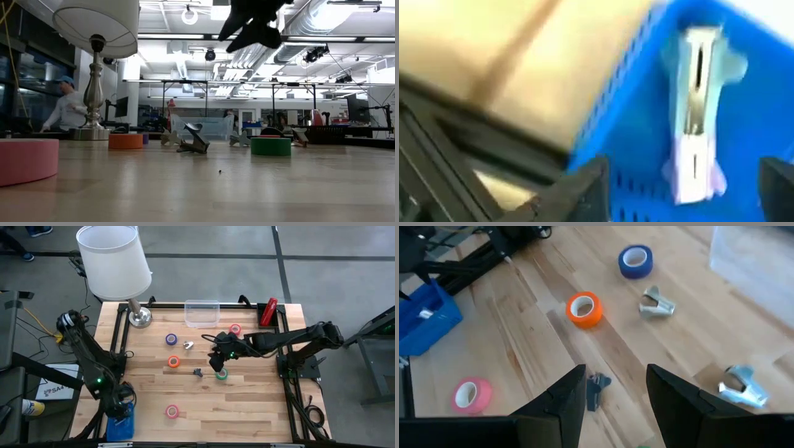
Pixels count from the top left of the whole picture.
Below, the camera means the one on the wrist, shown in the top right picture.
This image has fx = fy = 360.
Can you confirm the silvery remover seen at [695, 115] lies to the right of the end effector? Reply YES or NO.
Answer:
YES
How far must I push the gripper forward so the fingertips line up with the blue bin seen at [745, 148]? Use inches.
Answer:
3.9 in more.
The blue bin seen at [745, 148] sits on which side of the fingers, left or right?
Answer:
Right, I think.
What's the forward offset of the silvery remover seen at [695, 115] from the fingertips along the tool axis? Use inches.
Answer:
The silvery remover seen at [695, 115]: 2.5 in.
